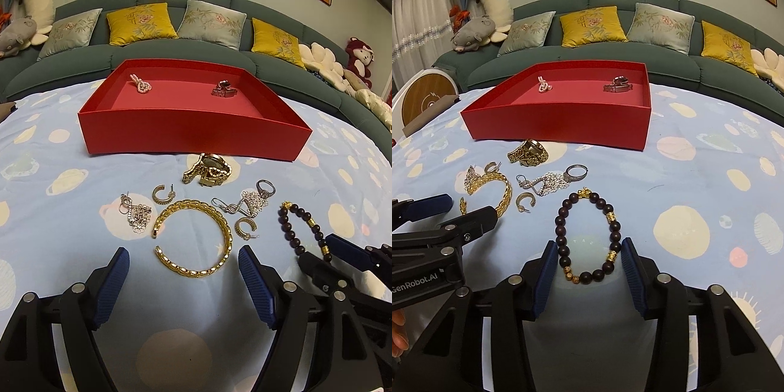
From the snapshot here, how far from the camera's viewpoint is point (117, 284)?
0.087 metres

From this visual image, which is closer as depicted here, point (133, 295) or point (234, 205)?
point (133, 295)

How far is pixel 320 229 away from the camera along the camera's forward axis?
0.156m

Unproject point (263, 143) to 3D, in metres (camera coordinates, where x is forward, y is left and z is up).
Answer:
(0.185, -0.073, 0.055)

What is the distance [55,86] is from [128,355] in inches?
42.02

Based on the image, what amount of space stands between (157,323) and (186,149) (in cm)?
15.3

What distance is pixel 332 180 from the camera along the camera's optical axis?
0.694 ft

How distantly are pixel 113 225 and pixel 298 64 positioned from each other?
1481 mm

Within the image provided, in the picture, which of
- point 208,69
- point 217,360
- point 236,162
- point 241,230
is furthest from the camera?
point 208,69

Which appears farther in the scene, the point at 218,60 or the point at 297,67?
the point at 297,67

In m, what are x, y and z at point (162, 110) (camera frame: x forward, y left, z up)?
(0.142, 0.027, 0.071)

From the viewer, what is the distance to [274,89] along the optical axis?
0.815 meters

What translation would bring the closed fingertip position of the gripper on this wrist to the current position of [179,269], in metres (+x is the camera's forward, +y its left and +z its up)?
(-0.013, 0.002, -0.008)

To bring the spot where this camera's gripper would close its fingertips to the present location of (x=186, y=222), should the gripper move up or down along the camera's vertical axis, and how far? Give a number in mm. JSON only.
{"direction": "up", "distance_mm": 20}

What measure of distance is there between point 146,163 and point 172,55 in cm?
80.2

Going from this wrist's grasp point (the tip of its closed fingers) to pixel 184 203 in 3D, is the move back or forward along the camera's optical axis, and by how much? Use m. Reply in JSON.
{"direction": "forward", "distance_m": 0.020}

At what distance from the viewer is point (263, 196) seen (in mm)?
168

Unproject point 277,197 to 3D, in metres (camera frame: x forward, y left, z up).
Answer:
(0.172, -0.081, -0.001)

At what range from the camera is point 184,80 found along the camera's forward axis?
0.324 m

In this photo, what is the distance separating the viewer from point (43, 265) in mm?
97

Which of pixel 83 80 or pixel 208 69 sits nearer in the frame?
pixel 208 69

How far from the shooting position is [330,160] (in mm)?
242

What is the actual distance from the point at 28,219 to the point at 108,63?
2.836 ft

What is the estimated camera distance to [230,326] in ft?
0.321

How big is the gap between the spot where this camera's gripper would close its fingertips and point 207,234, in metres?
0.022

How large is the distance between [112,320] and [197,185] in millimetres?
127

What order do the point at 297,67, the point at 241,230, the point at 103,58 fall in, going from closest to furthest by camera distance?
1. the point at 241,230
2. the point at 103,58
3. the point at 297,67
